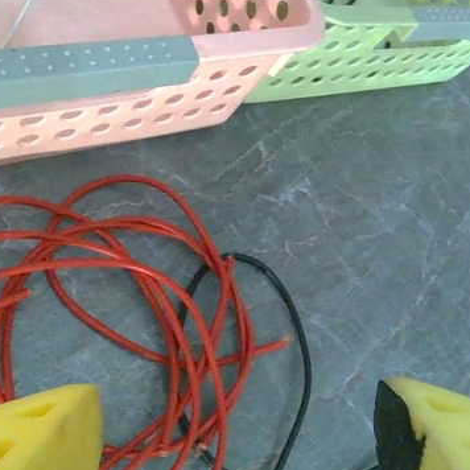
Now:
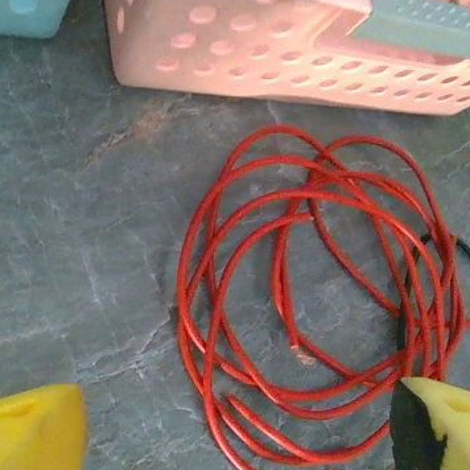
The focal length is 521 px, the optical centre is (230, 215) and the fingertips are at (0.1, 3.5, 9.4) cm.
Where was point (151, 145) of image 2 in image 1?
out of view
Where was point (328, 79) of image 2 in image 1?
[24, 136]
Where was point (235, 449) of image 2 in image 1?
out of view
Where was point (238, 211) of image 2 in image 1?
out of view
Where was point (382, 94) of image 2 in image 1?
[108, 130]
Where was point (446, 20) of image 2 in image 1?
[57, 67]
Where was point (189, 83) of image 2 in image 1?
out of view
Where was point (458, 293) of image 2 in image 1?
[246, 319]
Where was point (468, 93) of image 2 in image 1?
[216, 102]
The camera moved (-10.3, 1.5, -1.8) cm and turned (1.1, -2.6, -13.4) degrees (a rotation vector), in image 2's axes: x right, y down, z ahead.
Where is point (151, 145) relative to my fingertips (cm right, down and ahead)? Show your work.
Same point in image 1: out of view, so can't triangulate
Depth ≈ 20.2 cm
Right of the camera = (x - centre x) * depth / focal length = (151 - 230) * 20.2 / 521 = -3.1 cm
Down from the camera = (y - centre y) * depth / focal length = (145 - 215) * 20.2 / 521 = -2.7 cm
Offset = (right, down, depth) - fingertips = (-3.1, -2.7, 20.2) - (0.1, 3.5, 9.4) = (-3.2, -6.2, 10.8) cm
Between the fingers? no
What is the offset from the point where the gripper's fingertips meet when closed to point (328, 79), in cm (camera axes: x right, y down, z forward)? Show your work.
Same point in image 1: (24, 136)
Lens distortion: small
Without the rotation = (24, 136) rotated by (-1.1, 2.6, 13.4) degrees = (73, 105)
Shift in x = 73 - 328 = -255 px
Pixels from centre = 73 - 230 = -157 px
Depth = (focal length * move right - pixels from centre * move ahead) / shift = (521 * (-10.3) - (-157) * (-1.8)) / (-255) = (-5366.3 - 282.6) / (-255) = -5648.9 / (-255) = 22.2 cm
Right of the camera = (x - centre x) * depth / focal length = (328 - 230) * 22.2 / 521 = 4.2 cm
Down from the camera = (y - centre y) * depth / focal length = (79 - 215) * 22.2 / 521 = -5.8 cm
Offset = (right, down, depth) - fingertips = (4.2, -5.8, 22.2) - (0.1, 3.5, 9.4) = (4.1, -9.3, 12.8) cm
Between the fingers? no
